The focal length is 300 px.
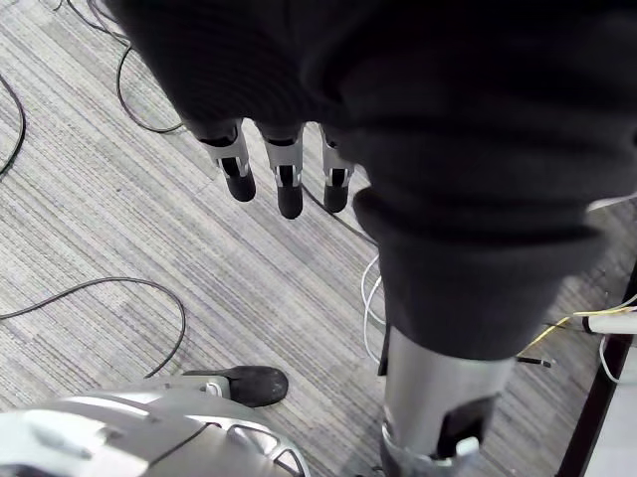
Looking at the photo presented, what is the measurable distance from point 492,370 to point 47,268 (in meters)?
0.659

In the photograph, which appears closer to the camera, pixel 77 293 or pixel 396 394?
pixel 396 394

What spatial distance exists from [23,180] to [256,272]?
420 millimetres

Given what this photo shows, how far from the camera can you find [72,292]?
1.663 feet

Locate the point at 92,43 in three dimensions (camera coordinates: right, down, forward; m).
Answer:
(-0.451, -0.398, 0.582)

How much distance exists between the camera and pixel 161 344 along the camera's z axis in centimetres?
52.9

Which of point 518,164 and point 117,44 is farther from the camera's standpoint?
point 117,44

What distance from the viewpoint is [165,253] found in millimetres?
558

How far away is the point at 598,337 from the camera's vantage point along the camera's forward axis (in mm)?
811

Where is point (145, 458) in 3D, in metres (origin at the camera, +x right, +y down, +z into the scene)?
(-0.086, 0.100, 0.145)

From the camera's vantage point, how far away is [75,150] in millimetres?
545

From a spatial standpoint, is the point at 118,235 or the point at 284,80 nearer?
the point at 284,80

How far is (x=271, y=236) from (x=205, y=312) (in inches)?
7.50

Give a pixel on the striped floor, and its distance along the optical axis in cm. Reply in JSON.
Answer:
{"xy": [119, 239], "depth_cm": 54.1}

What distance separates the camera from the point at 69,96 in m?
0.556

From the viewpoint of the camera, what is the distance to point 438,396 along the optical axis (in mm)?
82

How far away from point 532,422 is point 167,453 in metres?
0.842

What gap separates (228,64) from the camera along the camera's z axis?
55mm
